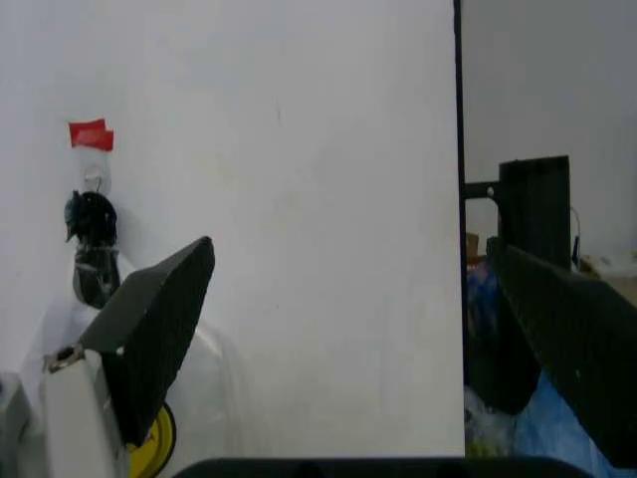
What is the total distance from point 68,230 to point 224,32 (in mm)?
281

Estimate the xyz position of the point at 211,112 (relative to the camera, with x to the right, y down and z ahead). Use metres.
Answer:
(-0.145, -0.130, 0.443)

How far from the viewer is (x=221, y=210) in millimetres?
452

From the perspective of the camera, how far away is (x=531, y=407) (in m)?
0.66

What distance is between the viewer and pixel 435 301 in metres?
0.47

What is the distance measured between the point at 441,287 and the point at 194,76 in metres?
0.41

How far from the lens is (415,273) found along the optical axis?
18.53 inches

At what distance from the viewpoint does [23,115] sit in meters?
0.43

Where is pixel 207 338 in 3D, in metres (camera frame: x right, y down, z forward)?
(-0.155, 0.105, 0.457)

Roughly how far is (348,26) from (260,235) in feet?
0.81

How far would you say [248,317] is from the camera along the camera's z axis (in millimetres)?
463

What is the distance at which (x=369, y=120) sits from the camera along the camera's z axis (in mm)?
453

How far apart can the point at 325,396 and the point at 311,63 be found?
0.35m

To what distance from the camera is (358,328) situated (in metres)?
0.47

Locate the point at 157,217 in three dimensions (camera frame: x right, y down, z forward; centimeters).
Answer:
(-22.2, -2.2, 44.9)

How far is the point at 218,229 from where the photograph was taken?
1.488 ft

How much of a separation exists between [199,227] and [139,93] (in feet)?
0.51

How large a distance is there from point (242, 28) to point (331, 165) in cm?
18.3
